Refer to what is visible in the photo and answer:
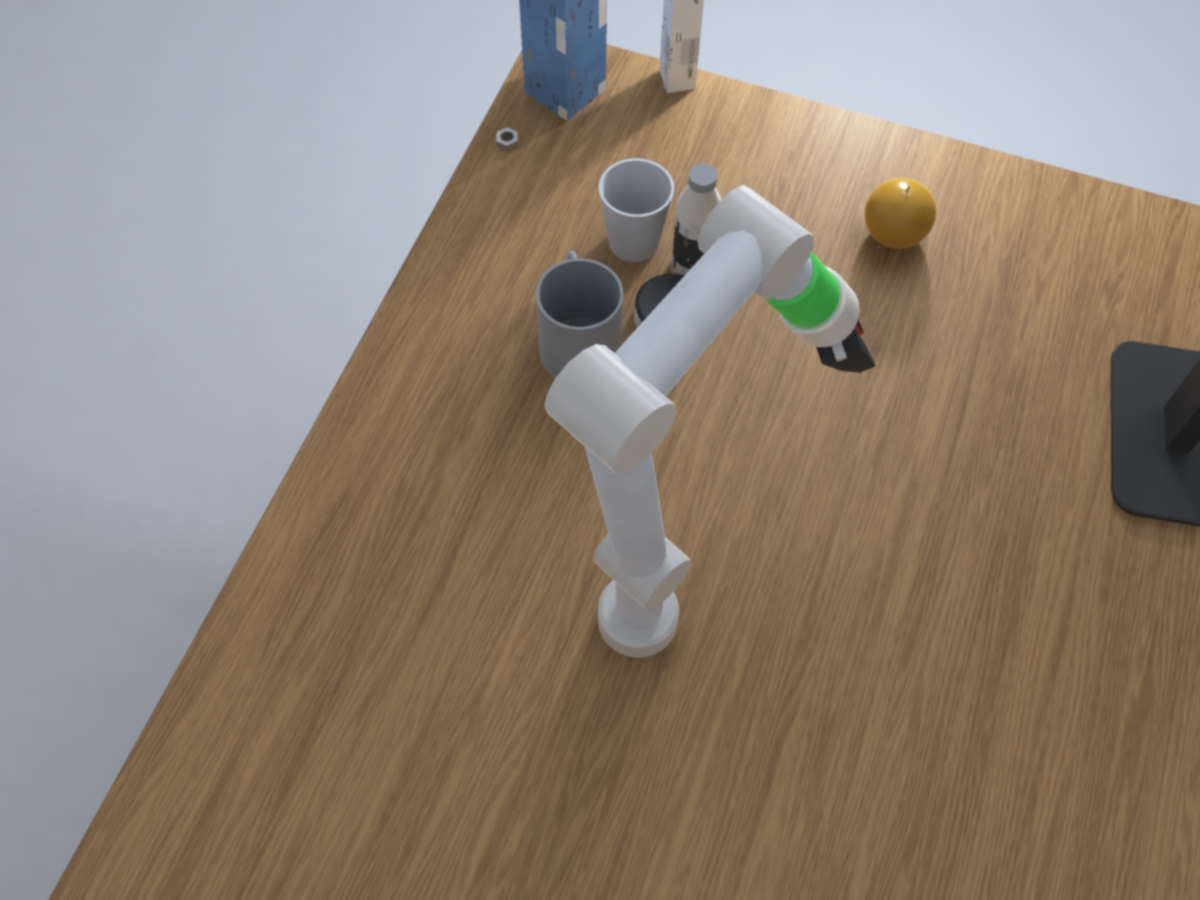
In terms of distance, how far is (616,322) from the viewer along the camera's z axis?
1.358m

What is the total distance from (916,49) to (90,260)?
5.315 ft

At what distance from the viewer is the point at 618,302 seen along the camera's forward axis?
1.386 m

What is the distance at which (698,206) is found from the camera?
54.51 inches

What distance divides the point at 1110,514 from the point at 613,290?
57.4 centimetres

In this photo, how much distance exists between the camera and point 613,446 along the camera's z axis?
32.95 inches

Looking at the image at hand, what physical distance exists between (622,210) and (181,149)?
1246 millimetres

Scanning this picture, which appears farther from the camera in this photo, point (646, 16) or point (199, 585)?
point (646, 16)

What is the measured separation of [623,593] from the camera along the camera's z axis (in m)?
1.189

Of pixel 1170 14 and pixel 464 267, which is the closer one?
pixel 464 267

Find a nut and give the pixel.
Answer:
(509, 144)

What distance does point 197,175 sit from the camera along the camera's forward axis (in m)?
2.388

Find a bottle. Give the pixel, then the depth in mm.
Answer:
[693,216], 1394 mm

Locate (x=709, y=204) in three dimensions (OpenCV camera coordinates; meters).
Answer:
(0.117, -0.263, 1.385)

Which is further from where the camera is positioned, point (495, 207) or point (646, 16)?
point (646, 16)

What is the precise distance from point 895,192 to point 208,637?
2.916 feet

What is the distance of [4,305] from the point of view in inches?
88.27

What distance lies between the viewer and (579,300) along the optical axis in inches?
56.58

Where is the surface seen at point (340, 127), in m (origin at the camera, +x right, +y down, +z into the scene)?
(-0.492, -0.611, 2.448)
